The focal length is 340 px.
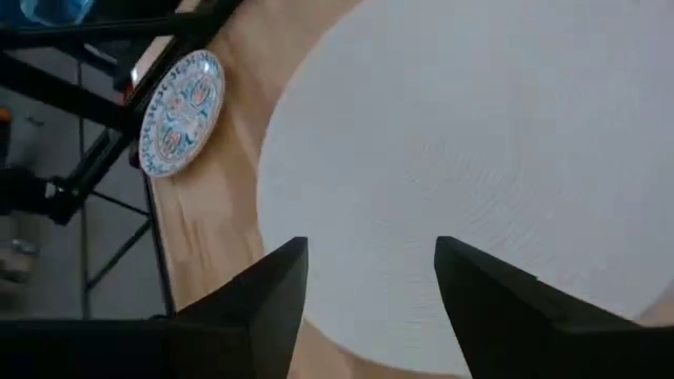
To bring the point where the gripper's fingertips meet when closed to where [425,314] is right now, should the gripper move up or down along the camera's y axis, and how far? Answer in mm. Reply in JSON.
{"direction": "down", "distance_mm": 72}

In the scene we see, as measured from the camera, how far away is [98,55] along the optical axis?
217.2 centimetres

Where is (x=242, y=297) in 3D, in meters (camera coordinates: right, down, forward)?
(-0.018, 0.020, 0.065)

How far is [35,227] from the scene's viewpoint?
3.065 meters

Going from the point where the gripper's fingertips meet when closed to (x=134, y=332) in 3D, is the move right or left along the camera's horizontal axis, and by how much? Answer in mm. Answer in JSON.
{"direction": "left", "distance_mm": 31}

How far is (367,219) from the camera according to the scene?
297mm

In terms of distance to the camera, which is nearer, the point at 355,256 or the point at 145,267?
the point at 355,256

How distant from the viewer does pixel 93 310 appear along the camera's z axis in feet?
6.926

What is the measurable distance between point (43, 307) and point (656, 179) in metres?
3.441

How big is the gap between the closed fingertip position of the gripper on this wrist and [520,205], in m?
0.170

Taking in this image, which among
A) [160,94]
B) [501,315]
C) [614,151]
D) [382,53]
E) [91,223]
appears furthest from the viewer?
[91,223]

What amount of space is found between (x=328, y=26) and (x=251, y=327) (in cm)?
40.6

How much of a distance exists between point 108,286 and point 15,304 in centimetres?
150.1

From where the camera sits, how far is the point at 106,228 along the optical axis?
7.513 ft

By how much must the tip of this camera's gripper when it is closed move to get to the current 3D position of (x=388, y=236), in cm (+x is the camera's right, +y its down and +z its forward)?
(3.0, 1.8, 17.3)

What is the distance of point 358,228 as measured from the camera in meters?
0.301

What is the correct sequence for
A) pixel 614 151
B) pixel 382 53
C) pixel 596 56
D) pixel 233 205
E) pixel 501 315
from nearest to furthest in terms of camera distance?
pixel 501 315 → pixel 614 151 → pixel 596 56 → pixel 382 53 → pixel 233 205

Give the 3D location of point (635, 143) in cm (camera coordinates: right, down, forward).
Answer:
(18.4, -3.0, 20.9)

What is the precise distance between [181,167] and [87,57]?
230.1 cm

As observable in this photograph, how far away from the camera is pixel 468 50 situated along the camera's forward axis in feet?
0.928

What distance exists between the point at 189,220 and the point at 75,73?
4.122 meters

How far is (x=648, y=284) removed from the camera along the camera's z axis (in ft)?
0.625

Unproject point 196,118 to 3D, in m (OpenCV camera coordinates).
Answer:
(-0.210, -0.109, 0.501)

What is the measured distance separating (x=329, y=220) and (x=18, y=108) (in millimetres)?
4840

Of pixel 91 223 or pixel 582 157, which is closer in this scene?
pixel 582 157

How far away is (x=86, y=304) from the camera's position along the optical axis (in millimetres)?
2174

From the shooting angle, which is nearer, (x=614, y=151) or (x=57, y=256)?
(x=614, y=151)
